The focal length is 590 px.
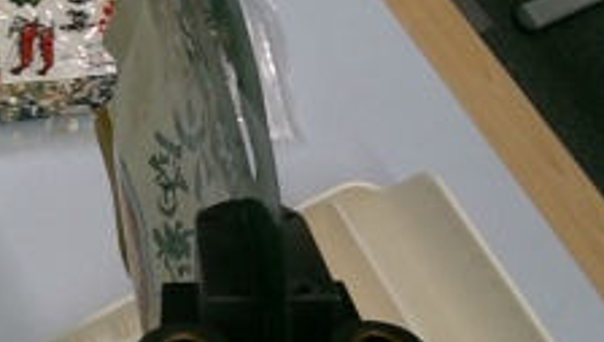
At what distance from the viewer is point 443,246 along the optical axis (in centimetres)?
31.3

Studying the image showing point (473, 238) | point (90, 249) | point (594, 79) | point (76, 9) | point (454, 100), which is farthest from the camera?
point (594, 79)

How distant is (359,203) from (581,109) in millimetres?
1299

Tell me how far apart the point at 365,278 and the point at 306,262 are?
0.245m

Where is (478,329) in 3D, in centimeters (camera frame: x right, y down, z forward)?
(8.7, 8.0, 30.9)

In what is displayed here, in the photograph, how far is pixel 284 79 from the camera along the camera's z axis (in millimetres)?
419

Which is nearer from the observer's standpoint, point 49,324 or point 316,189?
point 49,324

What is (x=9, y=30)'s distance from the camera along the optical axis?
34.6cm

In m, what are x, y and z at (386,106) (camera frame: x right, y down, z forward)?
(0.058, -0.045, 0.439)

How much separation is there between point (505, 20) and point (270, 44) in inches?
48.51

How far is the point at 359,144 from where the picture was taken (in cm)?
41.9

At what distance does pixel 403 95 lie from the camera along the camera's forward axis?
1.466 feet

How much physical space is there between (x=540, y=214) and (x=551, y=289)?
5.4 cm

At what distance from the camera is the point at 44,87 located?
1.122 feet

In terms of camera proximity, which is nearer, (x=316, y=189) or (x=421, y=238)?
(x=421, y=238)

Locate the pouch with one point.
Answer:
(187, 138)

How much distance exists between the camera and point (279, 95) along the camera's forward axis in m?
0.412

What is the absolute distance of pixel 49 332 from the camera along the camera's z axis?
0.304 m
